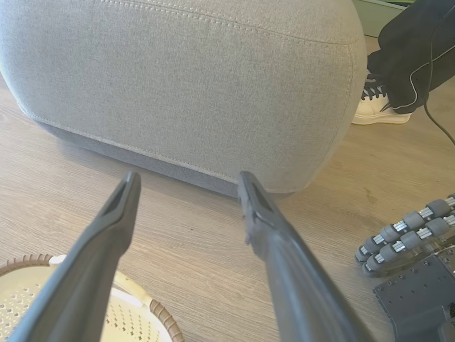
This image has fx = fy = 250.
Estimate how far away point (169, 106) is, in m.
0.342
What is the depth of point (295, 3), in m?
0.287
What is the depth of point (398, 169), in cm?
64.5
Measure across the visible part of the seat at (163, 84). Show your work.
True span ≈ 54.4 cm
Endpoints: (6, 84), (363, 84)
Span in pixels = 363 − 6 = 357 px
